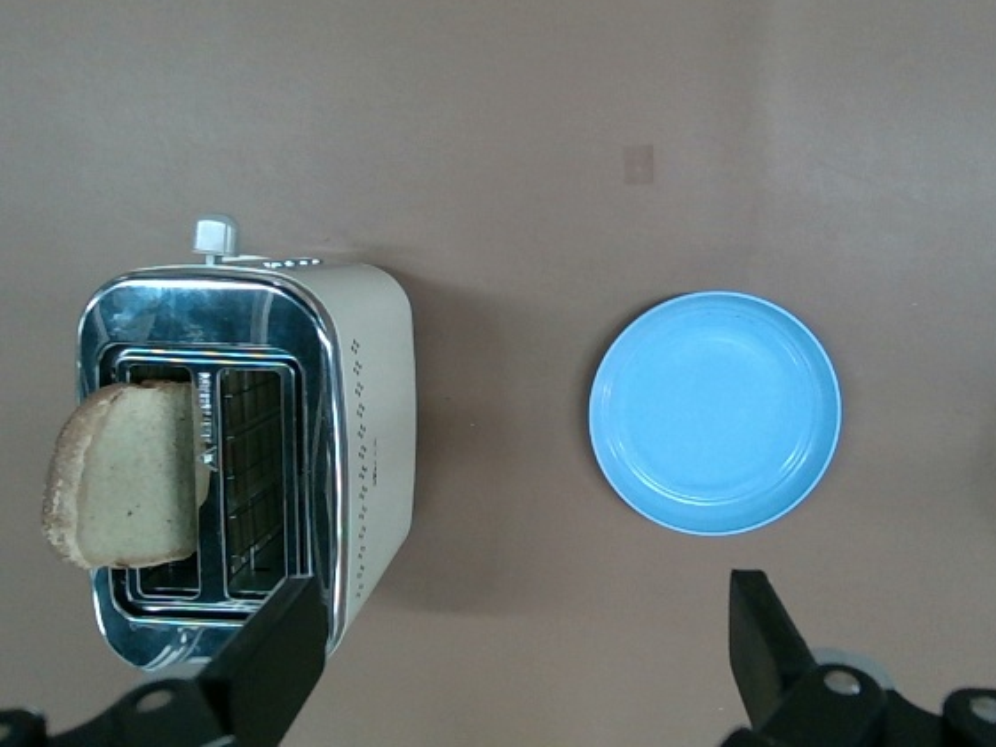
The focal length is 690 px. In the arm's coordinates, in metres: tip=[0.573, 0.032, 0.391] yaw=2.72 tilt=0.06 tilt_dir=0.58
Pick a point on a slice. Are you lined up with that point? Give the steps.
Slice: pixel (125, 474)
Spot straight below the gripper: (578, 335)
Offset right in the picture ≈ -0.236 m
Offset up in the picture ≈ -0.038 m
Picture right, in the arm's axes = (cos(yaw), sin(yaw)) = (cos(2.72), sin(2.72)) = (-0.912, 0.409)
Picture up, in the arm's axes = (-sin(yaw), cos(yaw)) = (-0.409, -0.912)
Move = offset right × picture right + offset up × picture up = -0.236 × (-0.912, 0.409) + (-0.038) × (-0.409, -0.912) = (0.231, -0.062) m
New position = tip + move = (0.573, 0.032) + (0.231, -0.062) = (0.804, -0.030) m
Distance to move = √(0.231² + (-0.062)²) = 0.239 m
Lined up (within 0.02 m)? 0.239 ≥ 0.02, so no
